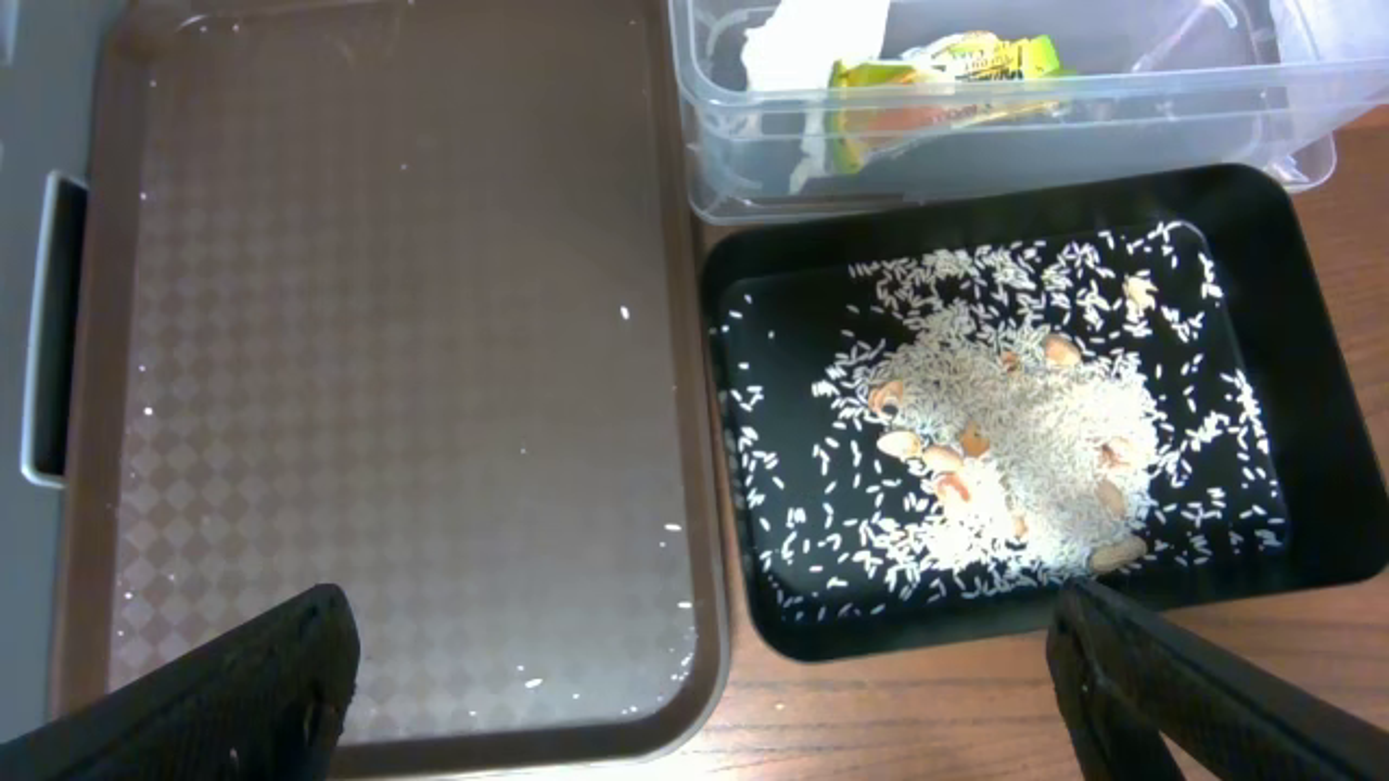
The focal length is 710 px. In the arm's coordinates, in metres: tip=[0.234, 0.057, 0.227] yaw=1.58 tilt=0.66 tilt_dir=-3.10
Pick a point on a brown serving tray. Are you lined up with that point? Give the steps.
Brown serving tray: at (393, 398)
Going straight down, the gripper lands at: (701, 579)
Gap right in the image ≈ -0.150 m
Gap up in the image ≈ 0.083 m
Image right, in the arm's axes = (cos(yaw), sin(yaw)) = (cos(1.58), sin(1.58)) = (-0.009, 1.000)
Image up, in the arm's axes = (-sin(yaw), cos(yaw)) = (-1.000, -0.009)
Move = gap right × image right + gap up × image up = -0.150 × (-0.009, 1.000) + 0.083 × (-1.000, -0.009) = (-0.082, -0.151) m
Goal = tip + move = (0.234, 0.057) + (-0.082, -0.151) = (0.152, -0.094) m
Distance to move = √((-0.082)² + (-0.151)²) = 0.172 m
Lined up (within 0.02 m)? 0.172 ≥ 0.02, so no
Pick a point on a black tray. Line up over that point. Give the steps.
Black tray: at (784, 263)
Going straight down, the gripper lands at: (701, 579)
Gap right in the image ≈ 0.039 m
Gap up in the image ≈ 0.150 m
Image right, in the arm's axes = (cos(yaw), sin(yaw)) = (cos(1.58), sin(1.58)) = (-0.009, 1.000)
Image up, in the arm's axes = (-sin(yaw), cos(yaw)) = (-1.000, -0.009)
Move = gap right × image right + gap up × image up = 0.039 × (-0.009, 1.000) + 0.150 × (-1.000, -0.009) = (-0.150, 0.038) m
Goal = tip + move = (0.234, 0.057) + (-0.150, 0.038) = (0.084, 0.095) m
Distance to move = √((-0.150)² + 0.038²) = 0.155 m
Lined up already (within 0.02 m)? 0.155 ≥ 0.02, so no
